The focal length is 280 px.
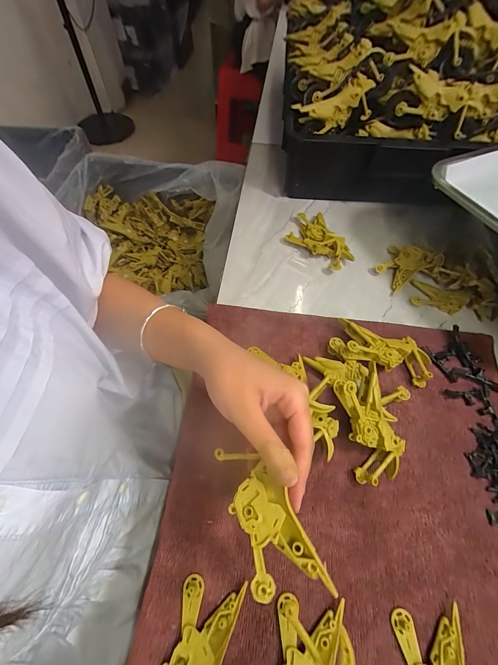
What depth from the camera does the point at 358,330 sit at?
12.32 inches

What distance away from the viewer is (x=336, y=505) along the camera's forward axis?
25.5 cm

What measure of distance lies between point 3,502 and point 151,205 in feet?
2.413

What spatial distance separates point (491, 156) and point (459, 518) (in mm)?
407

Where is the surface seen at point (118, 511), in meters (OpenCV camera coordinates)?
(-0.130, 0.179, 0.281)

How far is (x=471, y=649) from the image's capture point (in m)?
0.208

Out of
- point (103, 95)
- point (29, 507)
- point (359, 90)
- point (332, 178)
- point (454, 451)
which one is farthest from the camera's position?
point (103, 95)

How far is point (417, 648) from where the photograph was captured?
0.205 meters

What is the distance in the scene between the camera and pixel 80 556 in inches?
9.25

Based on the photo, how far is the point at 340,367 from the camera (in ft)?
0.988

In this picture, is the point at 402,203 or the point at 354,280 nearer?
the point at 354,280

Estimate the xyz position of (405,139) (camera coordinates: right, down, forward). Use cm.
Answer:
(20.9, -25.6, 37.5)

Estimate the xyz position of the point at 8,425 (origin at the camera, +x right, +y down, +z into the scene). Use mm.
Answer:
(-134, 52, 157)

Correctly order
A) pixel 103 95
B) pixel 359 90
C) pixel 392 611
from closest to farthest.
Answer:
1. pixel 392 611
2. pixel 359 90
3. pixel 103 95

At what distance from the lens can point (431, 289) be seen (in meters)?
0.369

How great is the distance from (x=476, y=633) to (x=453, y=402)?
18.0 cm

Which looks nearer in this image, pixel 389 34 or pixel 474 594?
pixel 474 594

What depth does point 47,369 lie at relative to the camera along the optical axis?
6.89 inches

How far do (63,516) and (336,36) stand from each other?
0.624 metres

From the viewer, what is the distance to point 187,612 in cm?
21.5

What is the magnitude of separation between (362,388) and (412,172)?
31.8 centimetres

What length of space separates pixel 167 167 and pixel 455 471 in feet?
2.556

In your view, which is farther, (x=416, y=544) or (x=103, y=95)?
(x=103, y=95)
